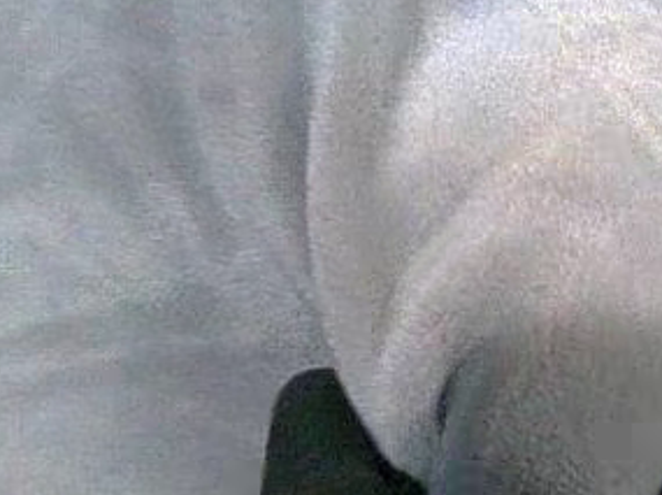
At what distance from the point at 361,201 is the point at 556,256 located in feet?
0.070

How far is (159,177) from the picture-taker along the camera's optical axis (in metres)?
0.115

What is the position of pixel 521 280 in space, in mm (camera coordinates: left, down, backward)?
(-12, 2, -60)

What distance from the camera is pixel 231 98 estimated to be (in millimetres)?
103

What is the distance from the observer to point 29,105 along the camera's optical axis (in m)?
0.132

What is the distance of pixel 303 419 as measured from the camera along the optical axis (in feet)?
0.254

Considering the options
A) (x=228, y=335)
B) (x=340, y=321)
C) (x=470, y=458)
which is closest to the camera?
(x=470, y=458)

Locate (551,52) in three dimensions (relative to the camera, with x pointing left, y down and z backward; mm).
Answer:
(-17, -15, -72)

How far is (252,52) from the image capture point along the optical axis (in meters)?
0.099

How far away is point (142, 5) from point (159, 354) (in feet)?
0.134

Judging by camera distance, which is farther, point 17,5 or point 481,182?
point 17,5

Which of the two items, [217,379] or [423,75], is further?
[217,379]

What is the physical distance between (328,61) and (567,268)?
0.035 m

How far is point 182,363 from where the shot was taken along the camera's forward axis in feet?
0.375

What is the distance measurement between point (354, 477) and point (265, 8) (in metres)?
0.052

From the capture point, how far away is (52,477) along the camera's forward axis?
0.128 meters

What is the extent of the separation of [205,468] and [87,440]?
0.021 m

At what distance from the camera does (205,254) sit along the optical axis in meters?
0.110

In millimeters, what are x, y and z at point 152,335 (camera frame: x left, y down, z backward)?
(22, 11, -117)

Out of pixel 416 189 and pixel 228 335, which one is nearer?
pixel 416 189

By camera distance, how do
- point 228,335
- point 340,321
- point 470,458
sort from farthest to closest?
point 228,335
point 340,321
point 470,458

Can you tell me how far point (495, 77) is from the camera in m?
0.072

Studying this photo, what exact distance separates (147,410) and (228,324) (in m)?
0.019
